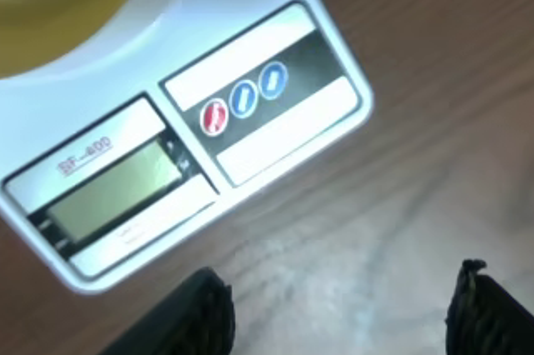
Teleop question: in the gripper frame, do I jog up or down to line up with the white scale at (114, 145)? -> Down.
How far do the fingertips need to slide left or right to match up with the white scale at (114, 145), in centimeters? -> Left: 9.2 cm.
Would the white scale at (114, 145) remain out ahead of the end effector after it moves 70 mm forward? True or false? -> True.
